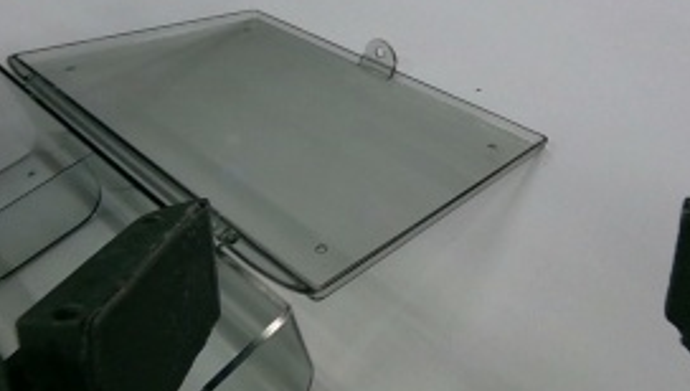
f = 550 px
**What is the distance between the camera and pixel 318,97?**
around 9.9 inches

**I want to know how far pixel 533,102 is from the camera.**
around 8.9 inches

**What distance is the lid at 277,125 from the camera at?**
around 9.6 inches

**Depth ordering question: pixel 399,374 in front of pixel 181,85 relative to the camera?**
yes

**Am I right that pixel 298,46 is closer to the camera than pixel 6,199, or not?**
no

